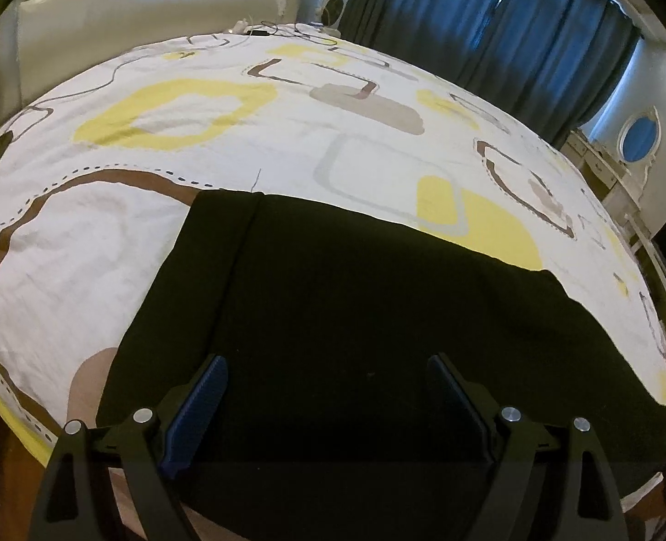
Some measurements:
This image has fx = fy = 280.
[request] From the viewpoint of this shot, is the surface at 134,169 under 290 millimetres away? Yes or no?
[reply] Yes
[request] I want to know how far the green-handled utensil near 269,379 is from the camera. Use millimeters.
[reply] I don't see a green-handled utensil.
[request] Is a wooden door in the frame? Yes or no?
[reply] No
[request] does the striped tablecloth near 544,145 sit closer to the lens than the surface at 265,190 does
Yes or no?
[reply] I don't see any striped tablecloth in this image.
[request] Please report the distance between the lens and the surface at 257,212. Use millimeters.
[reply] Around 157 millimetres
[request] Locate a patterned bedspread and estimate the distance from the camera (millimeters).
[reply] 179,112, 268 millimetres
[request] Give the pixel coordinates of the black pants.
[reply] 348,305
